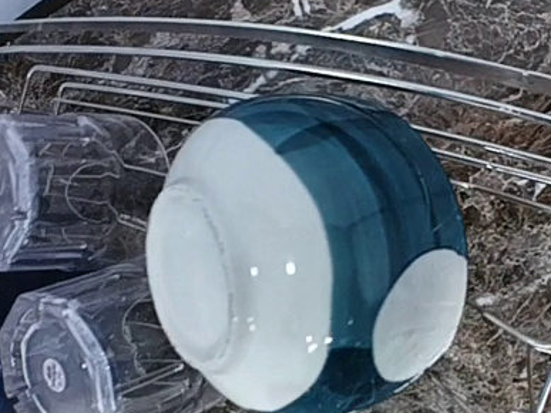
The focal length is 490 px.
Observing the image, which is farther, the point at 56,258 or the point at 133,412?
the point at 56,258

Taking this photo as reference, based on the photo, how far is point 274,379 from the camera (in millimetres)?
126

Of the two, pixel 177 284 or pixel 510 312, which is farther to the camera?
pixel 510 312

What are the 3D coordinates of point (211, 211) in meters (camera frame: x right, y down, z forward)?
(-0.017, 0.001, 0.127)

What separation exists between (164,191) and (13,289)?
11.8 cm

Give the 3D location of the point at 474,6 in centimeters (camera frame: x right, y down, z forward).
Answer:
(9.5, -10.0, 21.2)

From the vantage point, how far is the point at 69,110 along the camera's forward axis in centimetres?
31.2

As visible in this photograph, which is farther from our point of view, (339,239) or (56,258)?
(56,258)

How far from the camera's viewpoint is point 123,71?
0.294m

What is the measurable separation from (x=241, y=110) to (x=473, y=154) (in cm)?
12.4

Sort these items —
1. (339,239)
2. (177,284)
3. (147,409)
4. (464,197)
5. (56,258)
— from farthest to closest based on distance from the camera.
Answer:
(464,197)
(56,258)
(147,409)
(177,284)
(339,239)

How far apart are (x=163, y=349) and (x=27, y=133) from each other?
0.331ft

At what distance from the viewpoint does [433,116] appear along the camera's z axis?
0.726 feet

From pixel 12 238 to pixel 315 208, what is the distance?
13.0cm

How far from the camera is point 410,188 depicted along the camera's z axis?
125 millimetres

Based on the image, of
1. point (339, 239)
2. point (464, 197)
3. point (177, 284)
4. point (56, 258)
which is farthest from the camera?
point (464, 197)

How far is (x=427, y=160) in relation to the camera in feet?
0.447

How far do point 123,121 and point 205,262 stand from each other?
138 millimetres

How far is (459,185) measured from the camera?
0.216 metres

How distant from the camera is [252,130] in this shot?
0.132 metres

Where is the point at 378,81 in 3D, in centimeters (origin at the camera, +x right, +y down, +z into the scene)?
(4.9, -6.1, 23.0)

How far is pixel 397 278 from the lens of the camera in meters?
0.117

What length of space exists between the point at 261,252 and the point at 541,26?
0.597ft
